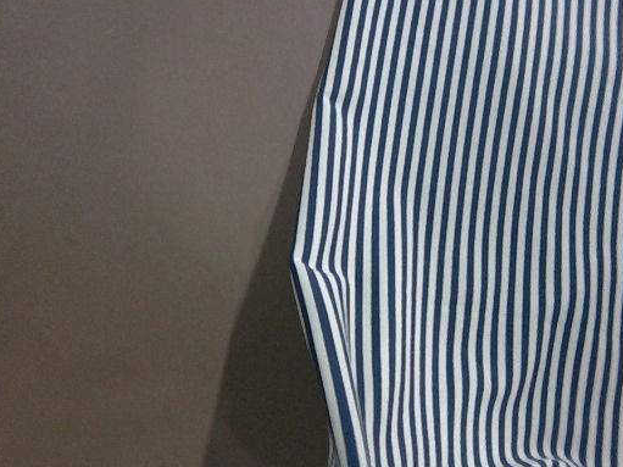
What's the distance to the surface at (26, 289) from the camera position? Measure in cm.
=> 22.4
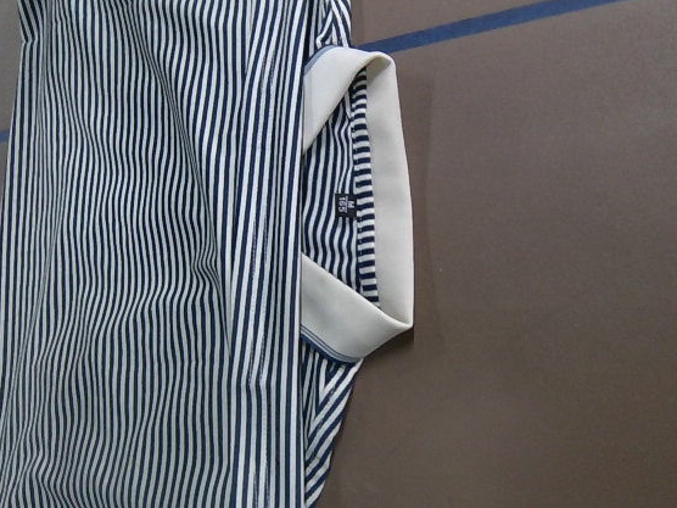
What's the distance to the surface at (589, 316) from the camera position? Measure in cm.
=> 26.8
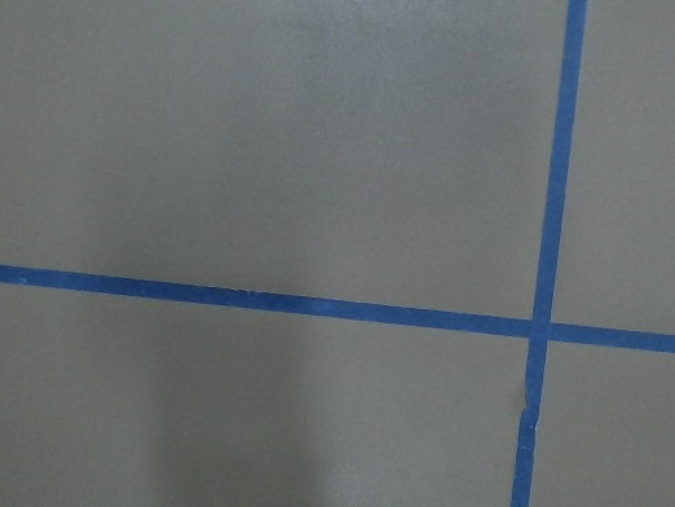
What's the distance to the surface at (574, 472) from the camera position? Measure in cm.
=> 32.9
